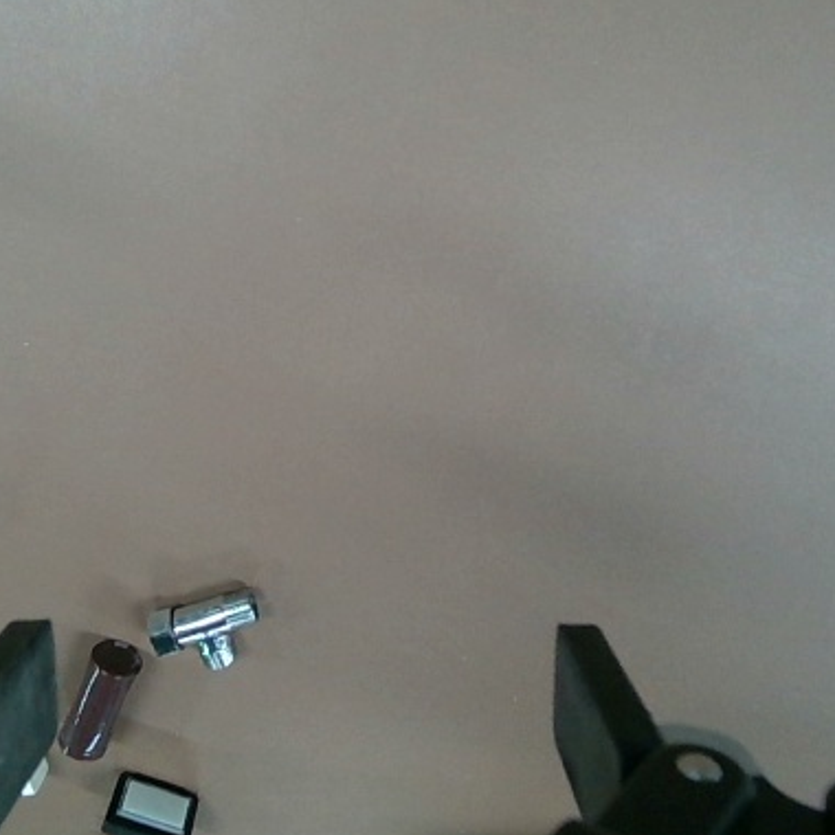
[INFO] end effector tip to the brown cylinder distance: 34.6 centimeters.
